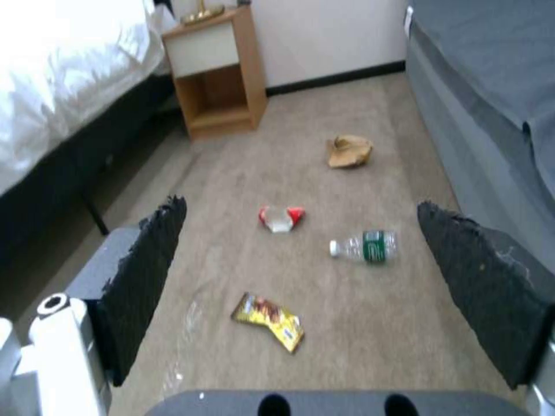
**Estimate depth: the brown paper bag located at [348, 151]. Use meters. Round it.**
1.09

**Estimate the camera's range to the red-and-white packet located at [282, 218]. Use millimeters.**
926

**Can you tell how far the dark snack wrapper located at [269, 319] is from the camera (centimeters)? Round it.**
70

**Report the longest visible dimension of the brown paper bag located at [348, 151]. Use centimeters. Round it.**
17

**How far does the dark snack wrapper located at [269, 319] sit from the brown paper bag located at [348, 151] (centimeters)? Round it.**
62

